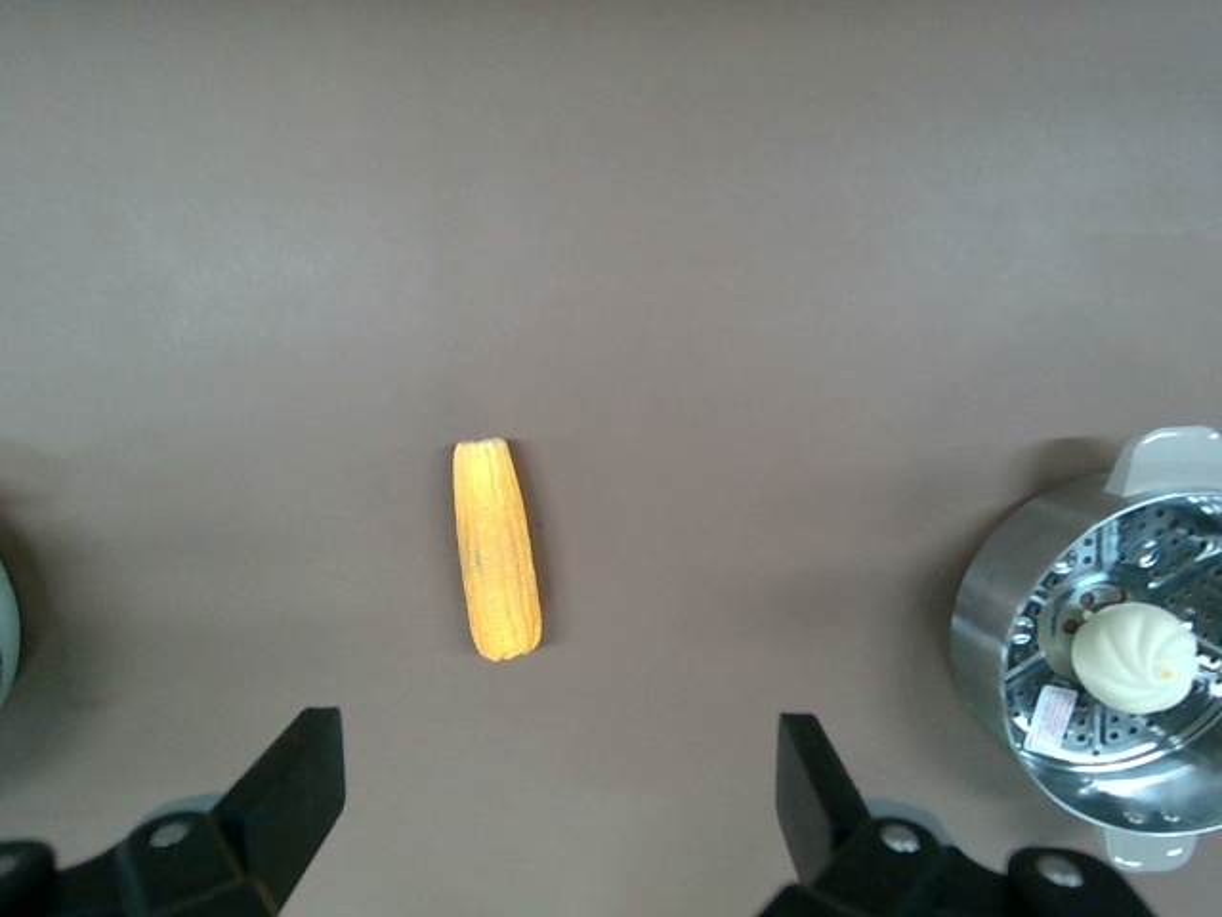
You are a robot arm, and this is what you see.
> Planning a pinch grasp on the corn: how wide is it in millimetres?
49 millimetres
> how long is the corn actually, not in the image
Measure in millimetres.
151 millimetres
